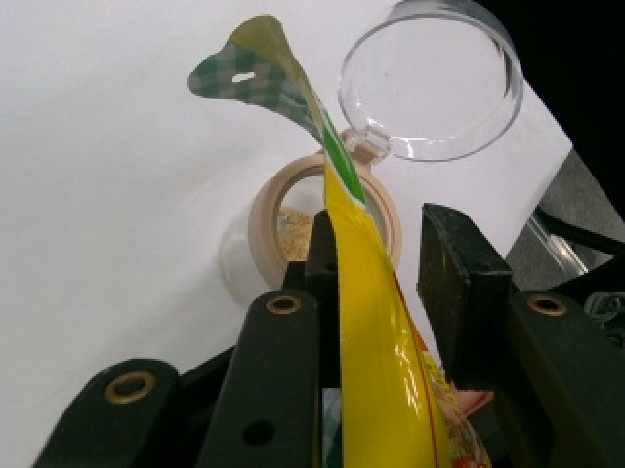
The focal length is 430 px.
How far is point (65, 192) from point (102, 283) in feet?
0.186

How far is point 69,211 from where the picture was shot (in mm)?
252

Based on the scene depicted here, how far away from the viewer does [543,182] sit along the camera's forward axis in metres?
0.420

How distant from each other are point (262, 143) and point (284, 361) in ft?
0.864

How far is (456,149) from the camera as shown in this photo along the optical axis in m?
0.204

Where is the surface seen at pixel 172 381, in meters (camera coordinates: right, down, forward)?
(-0.020, 0.021, 0.063)

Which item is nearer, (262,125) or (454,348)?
(454,348)

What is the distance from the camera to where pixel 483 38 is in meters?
0.158

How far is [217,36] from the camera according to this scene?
312mm

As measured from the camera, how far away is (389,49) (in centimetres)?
17.9

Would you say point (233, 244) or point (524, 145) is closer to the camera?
point (233, 244)

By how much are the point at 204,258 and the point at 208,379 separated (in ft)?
0.688

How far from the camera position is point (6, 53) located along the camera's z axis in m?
0.256

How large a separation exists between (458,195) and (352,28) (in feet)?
0.569

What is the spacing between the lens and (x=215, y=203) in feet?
0.939

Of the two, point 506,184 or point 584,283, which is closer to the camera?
point 506,184

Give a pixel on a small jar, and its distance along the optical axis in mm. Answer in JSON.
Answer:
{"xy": [270, 215], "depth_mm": 200}

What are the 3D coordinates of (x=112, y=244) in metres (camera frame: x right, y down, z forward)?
(-0.117, 0.006, 0.257)
